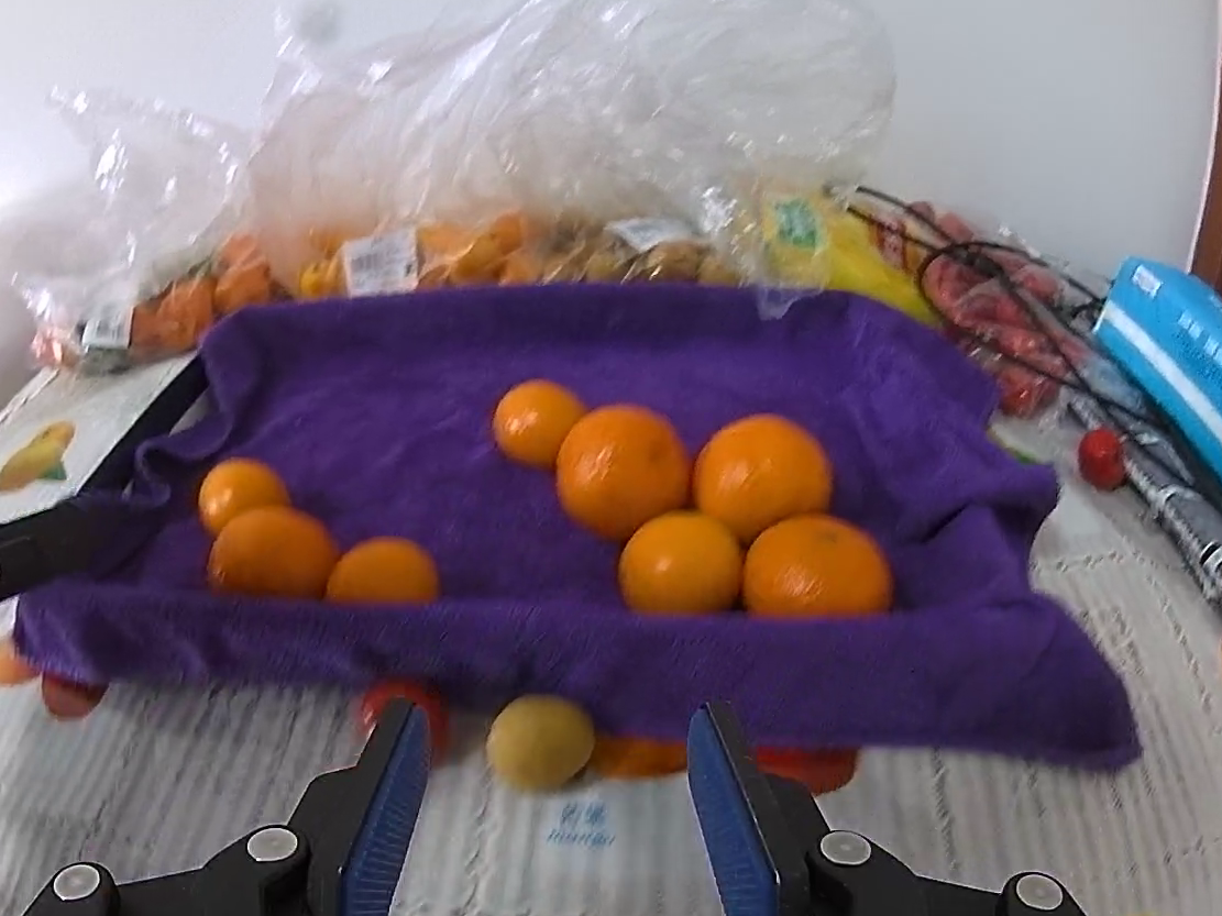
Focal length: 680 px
**Quick one: tapping the red fruit located at x=1098, y=454 to move it nearer the yellow-green fruit located at x=542, y=737. right or left side, as seen in the image?**
right

**Horizontally in the camera view, the space between the yellow-green fruit located at x=542, y=737 and the red fruit located at x=1098, y=454 lies on which side of the red fruit located at x=1098, y=454, left or right?**
left

